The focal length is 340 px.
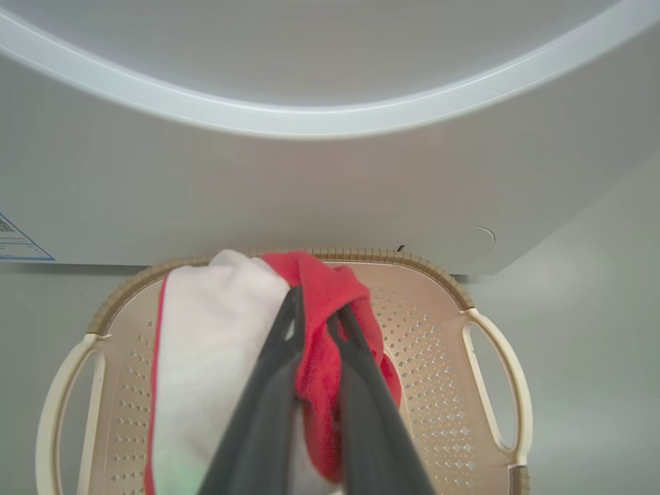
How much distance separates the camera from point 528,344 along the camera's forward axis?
16.15 inches

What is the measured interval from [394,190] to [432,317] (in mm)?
111

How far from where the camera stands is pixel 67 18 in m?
0.159

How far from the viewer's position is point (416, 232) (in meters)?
0.335

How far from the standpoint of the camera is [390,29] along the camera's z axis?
0.584 ft

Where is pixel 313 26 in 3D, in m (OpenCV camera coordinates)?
(-0.009, -0.118, 0.175)

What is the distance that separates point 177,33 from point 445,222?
26.0 cm

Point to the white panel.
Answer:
(212,358)

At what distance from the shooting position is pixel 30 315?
326 mm

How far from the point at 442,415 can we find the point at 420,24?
278 millimetres

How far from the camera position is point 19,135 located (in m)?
0.198

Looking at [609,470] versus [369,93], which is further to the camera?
[609,470]

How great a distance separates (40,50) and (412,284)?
288 millimetres

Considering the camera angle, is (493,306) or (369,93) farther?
(493,306)

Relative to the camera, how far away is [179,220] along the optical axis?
0.290 metres

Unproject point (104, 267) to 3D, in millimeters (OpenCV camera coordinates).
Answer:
(-251, 23, 363)

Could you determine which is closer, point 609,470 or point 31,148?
point 31,148

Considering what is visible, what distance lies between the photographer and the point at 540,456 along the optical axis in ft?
1.146
